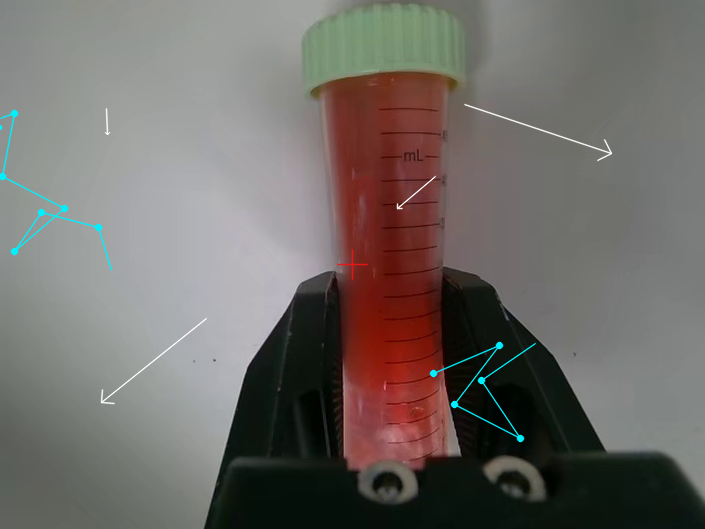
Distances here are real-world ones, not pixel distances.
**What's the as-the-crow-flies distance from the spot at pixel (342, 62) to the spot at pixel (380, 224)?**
3 cm

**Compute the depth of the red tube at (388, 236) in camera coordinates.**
8 cm

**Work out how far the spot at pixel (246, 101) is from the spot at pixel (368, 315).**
6 cm

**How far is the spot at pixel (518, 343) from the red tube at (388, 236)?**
3 cm

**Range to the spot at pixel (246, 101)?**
11 cm

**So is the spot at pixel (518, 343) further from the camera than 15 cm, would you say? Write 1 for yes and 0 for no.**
0

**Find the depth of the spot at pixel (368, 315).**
9 cm

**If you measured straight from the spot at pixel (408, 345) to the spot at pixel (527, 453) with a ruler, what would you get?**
3 cm

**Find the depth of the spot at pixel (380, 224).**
8 cm

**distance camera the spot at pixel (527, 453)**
6 cm

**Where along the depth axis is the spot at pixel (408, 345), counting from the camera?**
9 cm

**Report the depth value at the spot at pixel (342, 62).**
7 cm

